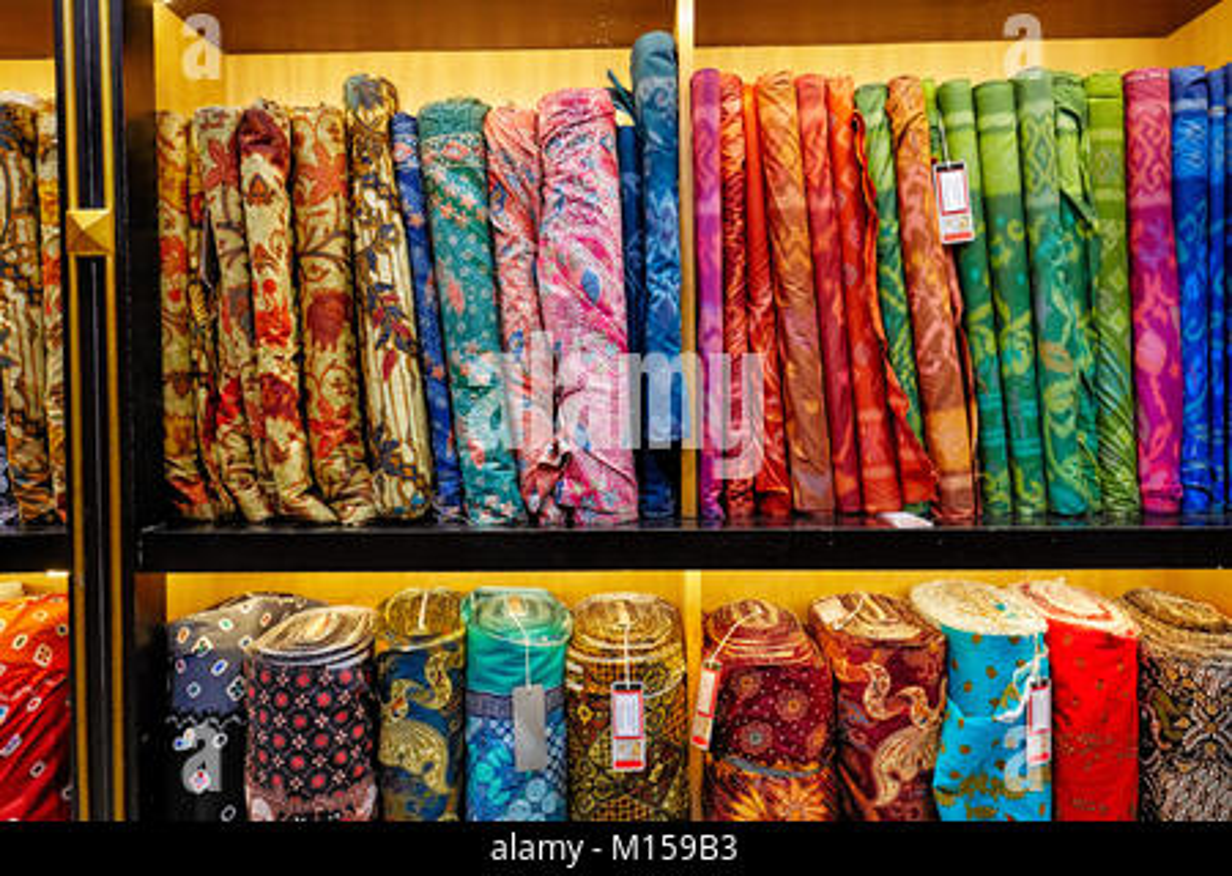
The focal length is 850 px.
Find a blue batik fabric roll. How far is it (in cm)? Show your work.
Pixel: (1192, 286)
Opposite edges: (1186, 67), (1197, 510)
Span in the image = √((1197 - 1186)² + (510 - 67)²) = 443 px
True span ≈ 54.0 cm
Distance = focal length × true span / span in the image = 850 × 54.0 / 443 = 103.6 cm
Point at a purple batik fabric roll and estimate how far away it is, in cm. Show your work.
Pixel: (710, 283)
Opposite edges: (704, 69), (715, 518)
Span in the image = √((715 - 704)² + (518 - 69)²) = 449 px
True span ≈ 53.9 cm
Distance = focal length × true span / span in the image = 850 × 53.9 / 449 = 102.0 cm
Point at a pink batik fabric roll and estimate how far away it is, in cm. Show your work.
Pixel: (1153, 283)
Opposite edges: (1148, 69), (1164, 513)
Span in the image = √((1164 - 1148)² + (513 - 69)²) = 444 px
True span ≈ 54.1 cm
Distance = focal length × true span / span in the image = 850 × 54.1 / 444 = 103.6 cm
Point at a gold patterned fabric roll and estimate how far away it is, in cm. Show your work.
Pixel: (384, 307)
Opposite edges: (362, 78), (406, 516)
Span in the image = √((406 - 362)² + (516 - 78)²) = 440 px
True span ≈ 53.5 cm
Distance = focal length × true span / span in the image = 850 × 53.5 / 440 = 103.4 cm
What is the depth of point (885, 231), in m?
1.037
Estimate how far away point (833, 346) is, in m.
1.037
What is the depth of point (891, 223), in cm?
103.7
